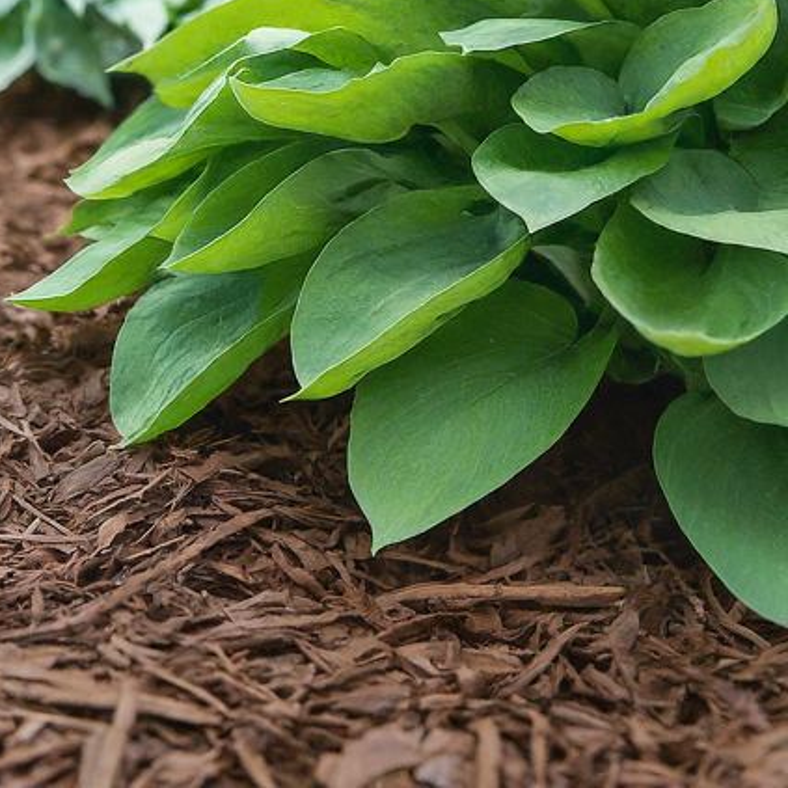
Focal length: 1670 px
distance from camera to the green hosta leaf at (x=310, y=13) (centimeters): 108
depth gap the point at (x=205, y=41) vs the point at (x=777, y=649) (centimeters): 20
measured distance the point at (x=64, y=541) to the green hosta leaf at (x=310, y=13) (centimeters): 37
